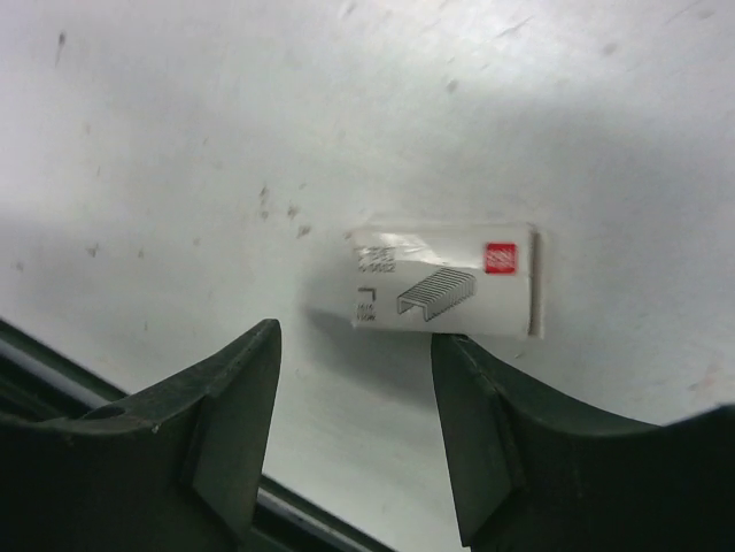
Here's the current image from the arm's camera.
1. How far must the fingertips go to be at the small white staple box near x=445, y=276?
0.038 m
